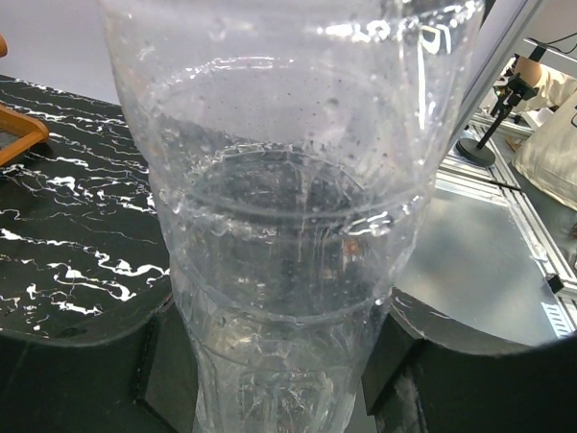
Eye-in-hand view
Of point (204, 305) and point (476, 158), the one nearer the lens is point (204, 305).
Looking through the camera, point (443, 423) is about 6.4 cm away.
The camera sees point (473, 345) at a depth of 6.8 cm.
The distance from point (443, 423) to point (204, 305) is 5.8 cm.
